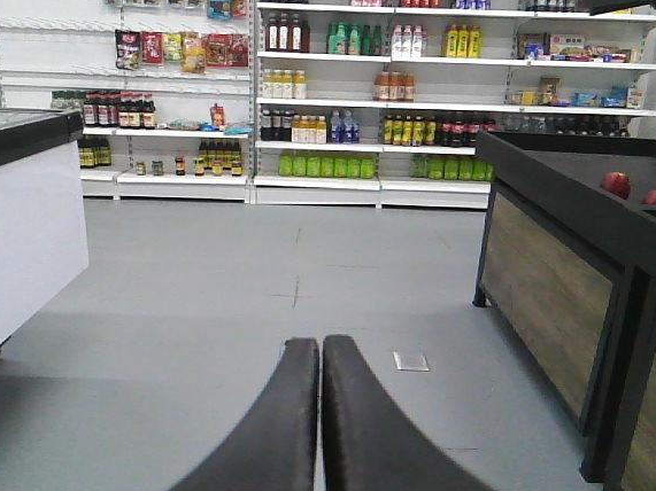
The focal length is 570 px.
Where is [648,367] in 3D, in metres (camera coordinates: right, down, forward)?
(0.666, 0.255, 1.207)

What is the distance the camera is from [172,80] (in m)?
4.077

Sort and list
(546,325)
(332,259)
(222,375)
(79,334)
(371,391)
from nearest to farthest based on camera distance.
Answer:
(371,391), (546,325), (222,375), (79,334), (332,259)

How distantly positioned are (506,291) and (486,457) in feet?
2.388

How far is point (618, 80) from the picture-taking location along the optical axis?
4.124 m

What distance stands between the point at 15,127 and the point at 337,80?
2984 millimetres

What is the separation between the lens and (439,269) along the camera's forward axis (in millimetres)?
2925

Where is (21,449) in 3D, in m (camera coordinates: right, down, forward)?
(-0.818, 0.544, 1.515)

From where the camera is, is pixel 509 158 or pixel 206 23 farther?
pixel 206 23

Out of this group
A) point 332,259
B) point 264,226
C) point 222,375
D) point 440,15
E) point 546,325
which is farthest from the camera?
point 440,15

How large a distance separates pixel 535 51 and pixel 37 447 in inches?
146.78

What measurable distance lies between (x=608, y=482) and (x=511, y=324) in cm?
76.4

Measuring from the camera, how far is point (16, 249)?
1.441 meters

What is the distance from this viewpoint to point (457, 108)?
3.951 meters

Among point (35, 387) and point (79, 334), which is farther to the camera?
point (79, 334)

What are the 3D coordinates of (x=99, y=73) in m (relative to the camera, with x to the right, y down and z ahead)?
(-1.638, -1.233, 4.033)

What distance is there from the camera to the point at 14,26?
154.68 inches

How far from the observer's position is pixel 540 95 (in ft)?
13.279

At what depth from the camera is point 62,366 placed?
1.912 metres

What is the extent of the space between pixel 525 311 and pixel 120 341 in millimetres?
1444

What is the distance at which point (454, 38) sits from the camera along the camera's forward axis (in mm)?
3831

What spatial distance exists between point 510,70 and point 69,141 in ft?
10.868

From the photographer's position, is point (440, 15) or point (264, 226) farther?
point (440, 15)
